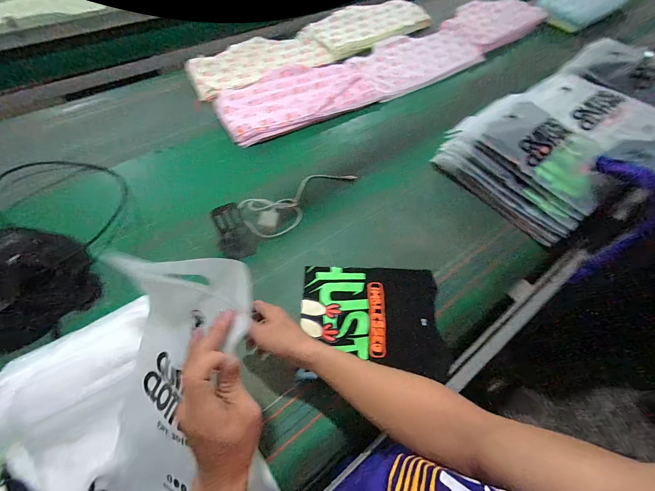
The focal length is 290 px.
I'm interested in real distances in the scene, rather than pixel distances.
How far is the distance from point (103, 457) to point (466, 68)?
1369 millimetres

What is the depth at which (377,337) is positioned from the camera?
21.46 inches

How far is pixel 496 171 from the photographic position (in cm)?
68.7

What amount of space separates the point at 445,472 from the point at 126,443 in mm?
445

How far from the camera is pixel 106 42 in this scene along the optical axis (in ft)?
4.242

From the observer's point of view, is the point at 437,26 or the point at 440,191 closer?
the point at 440,191

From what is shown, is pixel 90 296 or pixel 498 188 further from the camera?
pixel 498 188

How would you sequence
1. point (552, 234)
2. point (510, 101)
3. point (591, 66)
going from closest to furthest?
point (552, 234) < point (510, 101) < point (591, 66)

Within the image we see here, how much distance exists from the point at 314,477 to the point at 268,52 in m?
1.273

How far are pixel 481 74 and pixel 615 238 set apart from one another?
0.662 metres

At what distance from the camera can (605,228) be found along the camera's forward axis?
0.602m

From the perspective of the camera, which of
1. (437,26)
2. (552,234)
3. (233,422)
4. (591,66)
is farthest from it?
(437,26)

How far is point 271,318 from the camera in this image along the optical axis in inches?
17.66

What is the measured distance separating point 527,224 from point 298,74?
2.725 ft

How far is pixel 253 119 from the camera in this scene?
817 mm

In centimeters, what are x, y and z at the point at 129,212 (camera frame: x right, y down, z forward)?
(-47.4, -7.9, 68.6)

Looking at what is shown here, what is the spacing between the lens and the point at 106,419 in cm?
42.9

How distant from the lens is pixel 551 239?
648mm

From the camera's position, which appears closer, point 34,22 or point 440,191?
point 440,191

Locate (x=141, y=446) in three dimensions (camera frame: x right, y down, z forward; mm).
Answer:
(-271, 294, 417)

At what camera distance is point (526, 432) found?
0.272m

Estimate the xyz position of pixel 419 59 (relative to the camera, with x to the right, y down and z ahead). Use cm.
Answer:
(34.0, -69.1, 106.1)

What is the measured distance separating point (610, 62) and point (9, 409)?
1.523 m
